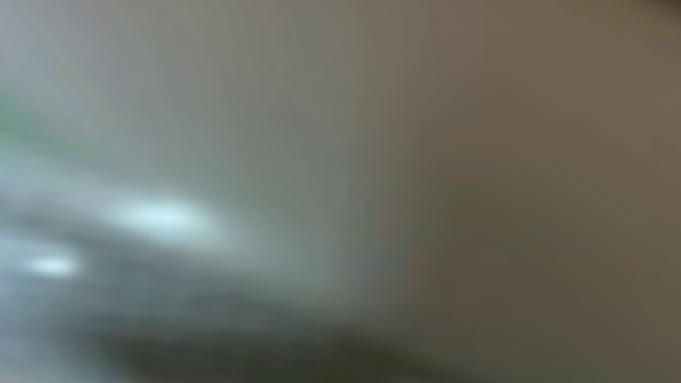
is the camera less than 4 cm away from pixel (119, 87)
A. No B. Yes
A
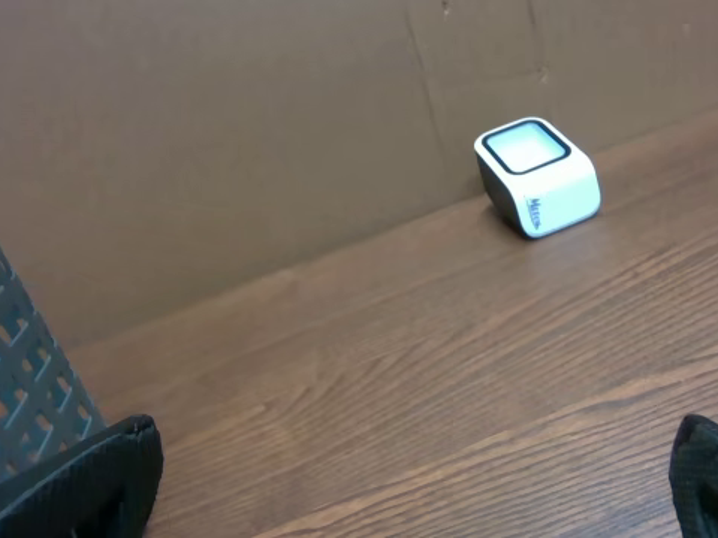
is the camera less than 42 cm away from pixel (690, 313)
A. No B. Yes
B
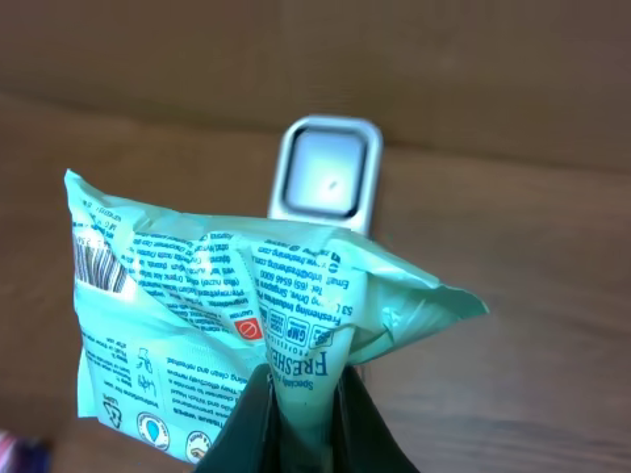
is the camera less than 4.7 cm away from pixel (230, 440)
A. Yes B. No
B
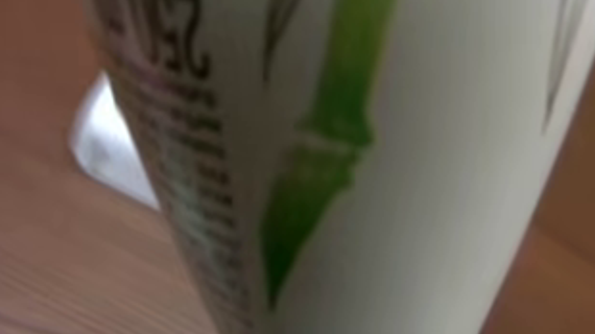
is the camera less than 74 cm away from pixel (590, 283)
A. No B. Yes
B
